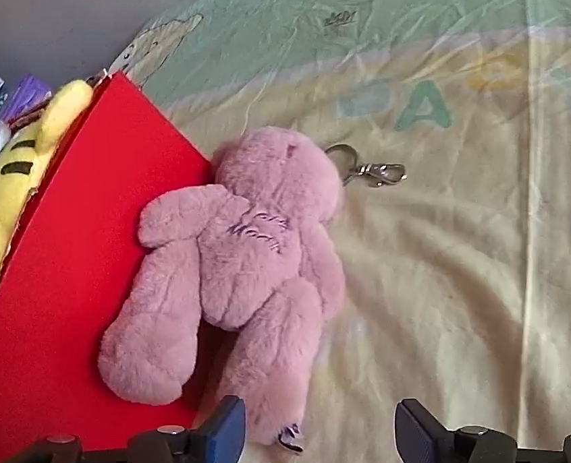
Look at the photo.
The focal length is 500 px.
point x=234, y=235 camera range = 0.221m
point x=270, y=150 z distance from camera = 0.238m
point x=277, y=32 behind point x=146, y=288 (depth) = 0.224m
